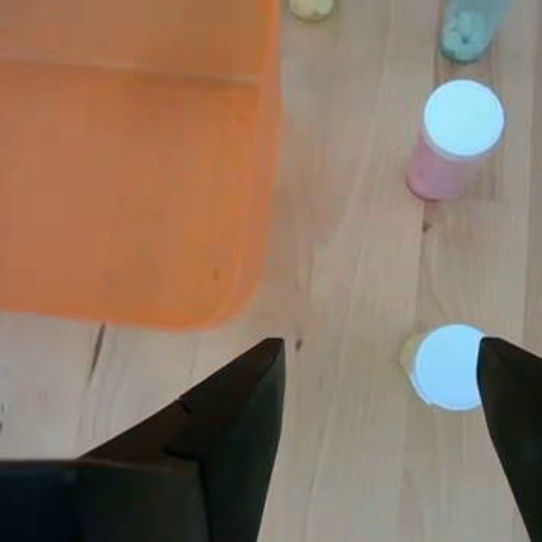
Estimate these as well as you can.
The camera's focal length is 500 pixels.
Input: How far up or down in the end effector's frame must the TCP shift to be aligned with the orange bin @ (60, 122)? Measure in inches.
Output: up by 1.8
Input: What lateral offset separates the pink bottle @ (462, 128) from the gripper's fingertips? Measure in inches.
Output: right by 1.3
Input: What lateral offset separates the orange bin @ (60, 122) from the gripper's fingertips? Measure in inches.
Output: left by 5.5
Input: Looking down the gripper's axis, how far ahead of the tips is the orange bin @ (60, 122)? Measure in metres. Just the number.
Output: 0.144
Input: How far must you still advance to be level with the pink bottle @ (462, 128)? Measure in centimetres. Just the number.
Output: 7.3
